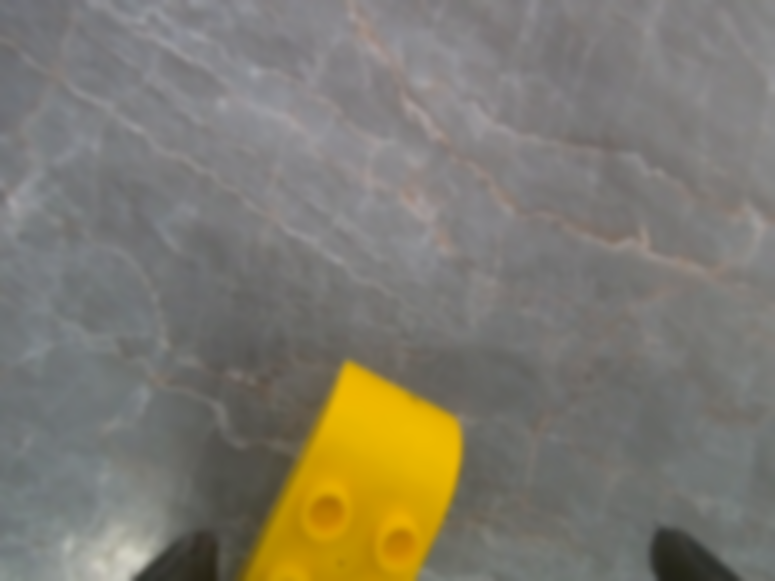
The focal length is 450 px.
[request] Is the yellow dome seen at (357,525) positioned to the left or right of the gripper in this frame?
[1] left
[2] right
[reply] 1
